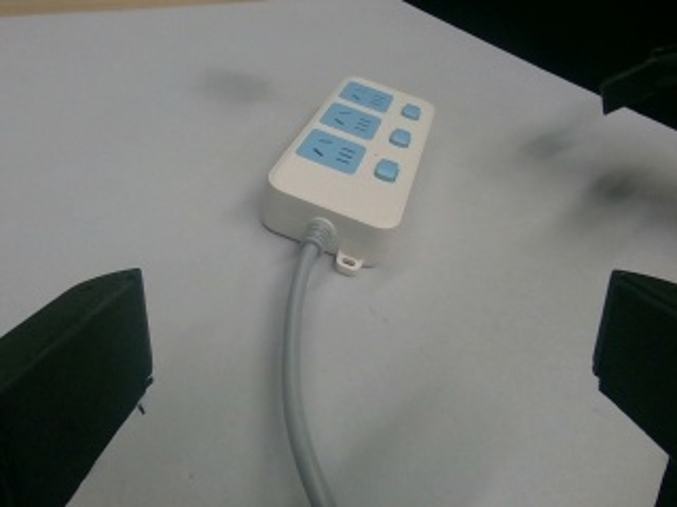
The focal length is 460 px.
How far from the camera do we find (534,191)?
1.111 feet

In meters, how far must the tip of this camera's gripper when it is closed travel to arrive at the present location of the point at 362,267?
0.125

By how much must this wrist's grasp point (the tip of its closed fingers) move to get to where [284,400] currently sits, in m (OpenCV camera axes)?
(-0.028, 0.047, 0.052)

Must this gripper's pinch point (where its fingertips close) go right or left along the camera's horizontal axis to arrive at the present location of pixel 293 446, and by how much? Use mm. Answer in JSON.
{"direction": "left", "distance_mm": 23}

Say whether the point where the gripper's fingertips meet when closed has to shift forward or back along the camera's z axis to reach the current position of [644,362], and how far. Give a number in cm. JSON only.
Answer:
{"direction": "back", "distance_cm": 3.7}

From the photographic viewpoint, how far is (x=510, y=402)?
0.200 metres

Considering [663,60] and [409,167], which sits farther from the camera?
[663,60]

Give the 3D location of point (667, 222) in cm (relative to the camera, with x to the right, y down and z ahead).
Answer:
(25.1, -2.3, 35.3)

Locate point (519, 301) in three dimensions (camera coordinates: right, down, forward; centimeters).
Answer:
(9.7, 2.6, 24.8)

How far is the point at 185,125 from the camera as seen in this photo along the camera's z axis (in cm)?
29.3

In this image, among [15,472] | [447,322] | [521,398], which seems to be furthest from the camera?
[447,322]

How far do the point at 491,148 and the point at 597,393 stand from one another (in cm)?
21.6

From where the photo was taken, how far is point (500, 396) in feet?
0.659

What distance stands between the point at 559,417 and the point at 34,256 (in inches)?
9.40

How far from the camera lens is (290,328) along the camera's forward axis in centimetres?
18.8

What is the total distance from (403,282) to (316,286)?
0.047m

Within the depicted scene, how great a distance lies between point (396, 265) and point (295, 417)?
0.111 meters

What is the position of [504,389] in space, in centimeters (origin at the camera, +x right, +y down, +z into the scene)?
(7.3, 6.0, 20.4)

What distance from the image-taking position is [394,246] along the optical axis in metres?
0.257

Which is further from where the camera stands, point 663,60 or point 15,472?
point 663,60

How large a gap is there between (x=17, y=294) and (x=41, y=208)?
54mm

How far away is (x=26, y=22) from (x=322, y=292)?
332 mm

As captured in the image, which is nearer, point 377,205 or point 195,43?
point 377,205

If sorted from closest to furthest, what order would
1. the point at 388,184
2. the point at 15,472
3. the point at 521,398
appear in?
the point at 15,472 → the point at 521,398 → the point at 388,184

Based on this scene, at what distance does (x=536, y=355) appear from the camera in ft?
0.731

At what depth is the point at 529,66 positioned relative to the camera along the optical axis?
0.551 metres

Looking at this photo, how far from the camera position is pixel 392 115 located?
0.306 meters
